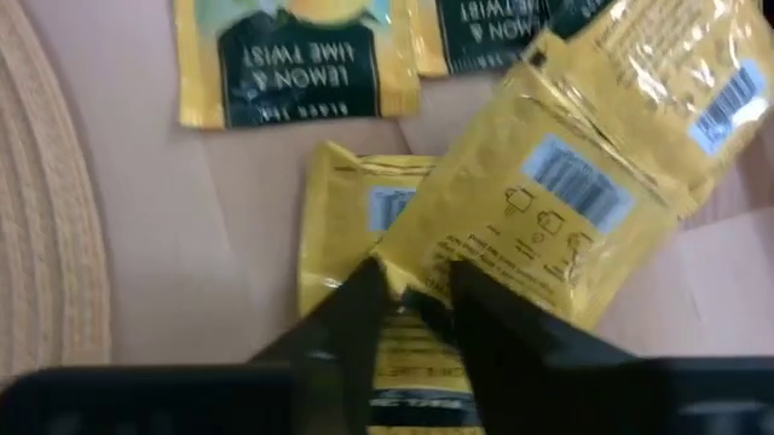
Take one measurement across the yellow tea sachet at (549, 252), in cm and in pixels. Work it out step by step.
True span ≈ 5.5 cm
Edge pixels: (440, 162), (609, 302)
Span in the image = sqrt((609 - 440)^2 + (302 - 162)^2) = 219 px
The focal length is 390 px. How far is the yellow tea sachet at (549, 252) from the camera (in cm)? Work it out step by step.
Distance from the camera = focal length * true span / span in the image = 390 * 5.5 / 219 = 9.8 cm
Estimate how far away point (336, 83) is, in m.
0.10
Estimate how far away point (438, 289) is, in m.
0.09
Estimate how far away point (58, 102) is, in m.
0.09
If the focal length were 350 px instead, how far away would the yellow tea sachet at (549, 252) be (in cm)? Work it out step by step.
Distance from the camera = focal length * true span / span in the image = 350 * 5.5 / 219 = 8.8 cm
